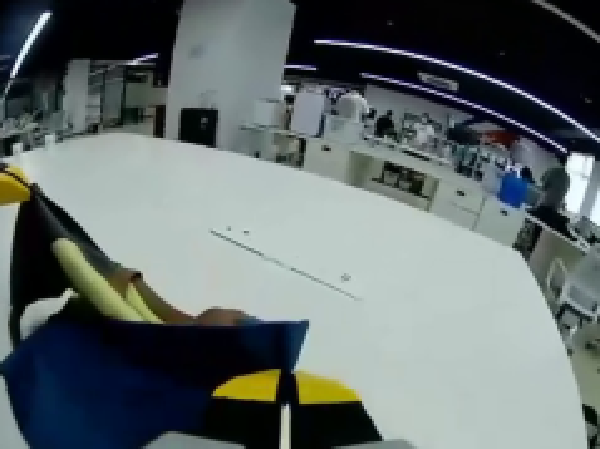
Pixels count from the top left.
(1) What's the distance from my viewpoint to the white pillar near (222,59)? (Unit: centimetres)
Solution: 243 cm.
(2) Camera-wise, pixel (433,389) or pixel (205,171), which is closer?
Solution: Closer: pixel (433,389)
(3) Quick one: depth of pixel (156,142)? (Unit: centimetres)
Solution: Close to 128 cm.
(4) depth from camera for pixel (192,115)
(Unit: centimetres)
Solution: About 252 cm.
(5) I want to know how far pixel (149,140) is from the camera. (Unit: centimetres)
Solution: Pixel (149,140) sits about 132 cm away.
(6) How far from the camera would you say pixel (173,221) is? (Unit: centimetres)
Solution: Its depth is about 50 cm.
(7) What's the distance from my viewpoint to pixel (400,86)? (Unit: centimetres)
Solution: Roughly 540 cm from the viewpoint.
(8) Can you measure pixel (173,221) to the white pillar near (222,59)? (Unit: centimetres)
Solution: ~266 cm
